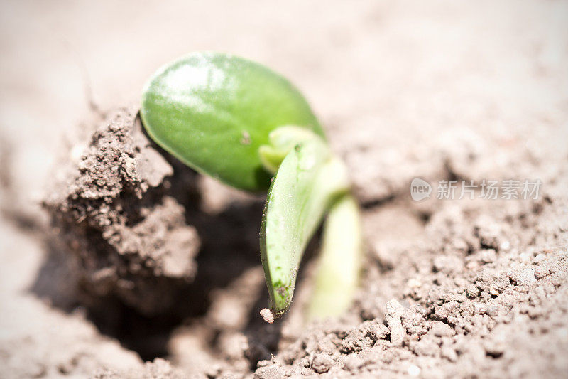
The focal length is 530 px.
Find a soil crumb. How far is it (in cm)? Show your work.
Pixel: (123, 217)
Endpoints: (96, 128), (152, 313)
Size in pixels = √((152 - 96)² + (313 - 128)²) = 193 px
Actual size ≈ 2.1 cm
Distance from the camera = focal length × actual size / size in pixels = 530 × 2.1 / 193 = 5.8 cm
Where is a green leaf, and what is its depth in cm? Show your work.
Pixel: (222, 115)
Endpoints: (143, 99), (323, 134)
Size in pixels = √((323 - 143)² + (134 - 99)²) = 183 px
Actual size ≈ 1.9 cm
Distance from the camera = focal length × actual size / size in pixels = 530 × 1.9 / 183 = 5.5 cm
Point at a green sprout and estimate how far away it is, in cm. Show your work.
Pixel: (259, 158)
Endpoints: (184, 56), (353, 291)
Size in pixels = √((353 - 184)² + (291 - 56)²) = 289 px
Actual size ≈ 3.0 cm
Distance from the camera = focal length × actual size / size in pixels = 530 × 3.0 / 289 = 5.5 cm
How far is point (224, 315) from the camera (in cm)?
6.8
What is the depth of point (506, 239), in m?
0.055
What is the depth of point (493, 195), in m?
0.063
